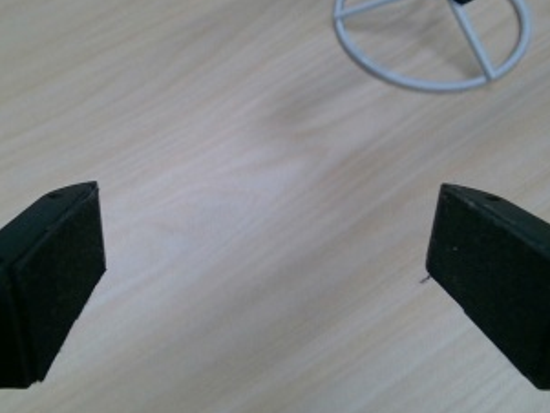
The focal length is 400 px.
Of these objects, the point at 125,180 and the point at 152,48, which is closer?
the point at 125,180

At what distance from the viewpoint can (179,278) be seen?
22.9 cm

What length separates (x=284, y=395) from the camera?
207mm

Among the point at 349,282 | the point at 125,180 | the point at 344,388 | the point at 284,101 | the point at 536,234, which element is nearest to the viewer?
the point at 536,234

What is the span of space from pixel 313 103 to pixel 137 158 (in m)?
0.126

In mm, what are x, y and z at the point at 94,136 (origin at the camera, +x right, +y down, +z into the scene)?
(-126, -49, 266)

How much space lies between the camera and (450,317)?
0.737 ft

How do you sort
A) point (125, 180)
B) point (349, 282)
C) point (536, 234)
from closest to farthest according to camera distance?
1. point (536, 234)
2. point (349, 282)
3. point (125, 180)

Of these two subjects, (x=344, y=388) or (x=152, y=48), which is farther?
(x=152, y=48)

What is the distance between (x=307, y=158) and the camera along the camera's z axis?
10.26 inches

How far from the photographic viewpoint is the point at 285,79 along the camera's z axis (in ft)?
0.936

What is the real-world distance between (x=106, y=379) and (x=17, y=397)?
5.0cm

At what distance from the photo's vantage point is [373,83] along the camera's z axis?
284 millimetres

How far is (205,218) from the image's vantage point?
0.801ft

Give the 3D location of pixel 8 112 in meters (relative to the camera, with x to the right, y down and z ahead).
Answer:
(-0.196, -0.069, 0.273)

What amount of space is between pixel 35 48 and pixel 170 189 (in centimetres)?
17.5

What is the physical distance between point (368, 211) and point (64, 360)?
0.195 meters

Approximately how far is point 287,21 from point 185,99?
0.104 meters

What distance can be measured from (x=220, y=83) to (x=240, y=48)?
0.115 ft

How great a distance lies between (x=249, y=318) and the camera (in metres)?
0.222

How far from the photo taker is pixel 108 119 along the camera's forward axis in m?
0.271

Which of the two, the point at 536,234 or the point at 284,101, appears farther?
the point at 284,101

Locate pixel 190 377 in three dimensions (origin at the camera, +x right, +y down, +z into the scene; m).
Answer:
(-0.045, 0.091, 0.209)
